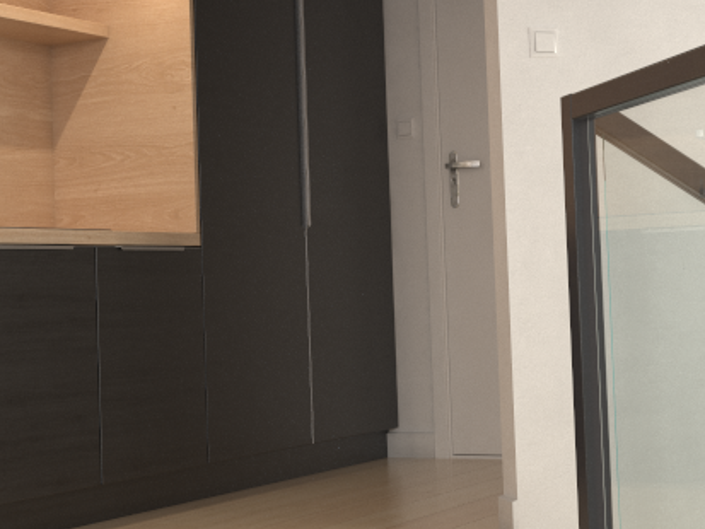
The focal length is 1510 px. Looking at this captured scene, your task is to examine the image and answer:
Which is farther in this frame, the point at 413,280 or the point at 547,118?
the point at 413,280

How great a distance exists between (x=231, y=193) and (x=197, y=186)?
0.18 metres

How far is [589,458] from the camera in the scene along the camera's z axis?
2.86 meters

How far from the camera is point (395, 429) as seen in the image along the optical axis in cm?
589

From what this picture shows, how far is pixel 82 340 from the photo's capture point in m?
4.39

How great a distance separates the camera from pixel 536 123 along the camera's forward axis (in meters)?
3.89

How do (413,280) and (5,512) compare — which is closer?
(5,512)

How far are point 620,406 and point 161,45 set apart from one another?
2.63 metres

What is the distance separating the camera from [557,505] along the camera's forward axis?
12.7 feet

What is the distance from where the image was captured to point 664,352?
8.36ft

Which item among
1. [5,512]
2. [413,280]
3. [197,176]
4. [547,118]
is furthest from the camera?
[413,280]

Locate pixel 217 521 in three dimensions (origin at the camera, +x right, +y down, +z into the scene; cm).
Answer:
(-38, 73, 440)

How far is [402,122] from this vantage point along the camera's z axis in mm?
5862

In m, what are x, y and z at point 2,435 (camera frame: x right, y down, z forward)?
(-0.93, 0.45, 4.11)

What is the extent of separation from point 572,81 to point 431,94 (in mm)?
1902

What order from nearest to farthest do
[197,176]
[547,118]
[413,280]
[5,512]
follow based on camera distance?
[547,118]
[5,512]
[197,176]
[413,280]

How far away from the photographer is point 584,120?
288 centimetres

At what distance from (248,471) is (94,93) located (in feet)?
4.47

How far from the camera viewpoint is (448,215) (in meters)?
5.76

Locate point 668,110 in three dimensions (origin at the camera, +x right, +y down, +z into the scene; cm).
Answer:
(53, -26, 250)

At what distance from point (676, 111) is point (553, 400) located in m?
1.53

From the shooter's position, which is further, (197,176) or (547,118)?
(197,176)

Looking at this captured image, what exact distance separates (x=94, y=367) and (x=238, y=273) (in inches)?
29.7
